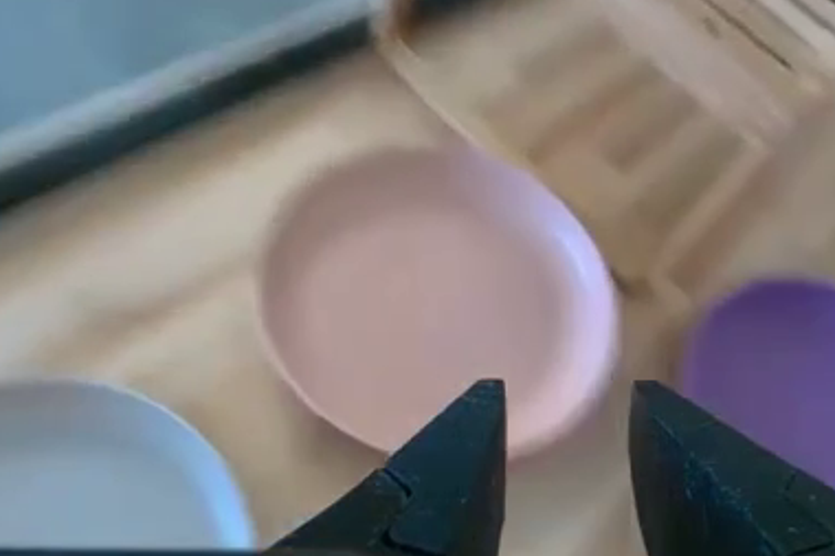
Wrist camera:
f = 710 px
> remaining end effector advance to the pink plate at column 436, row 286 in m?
0.292 m
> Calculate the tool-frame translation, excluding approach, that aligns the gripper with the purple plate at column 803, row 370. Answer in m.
0.174 m right and 0.147 m down
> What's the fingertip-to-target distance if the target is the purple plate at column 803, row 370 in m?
0.386 m
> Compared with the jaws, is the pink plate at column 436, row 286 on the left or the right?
left
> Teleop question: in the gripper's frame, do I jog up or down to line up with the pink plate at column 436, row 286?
down
